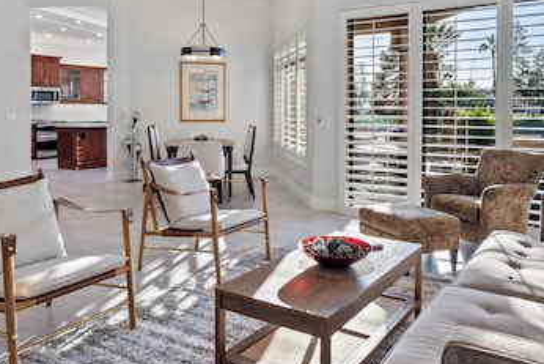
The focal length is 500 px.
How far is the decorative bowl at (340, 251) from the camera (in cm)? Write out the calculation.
Endpoints: (302, 249), (372, 249)
Actual span ~ 34.0 cm
Span in pixels = 372 - 302 = 70 px
Depth = focal length * actual span / span in pixels = 500 * 34.0 / 70 = 242.9 cm
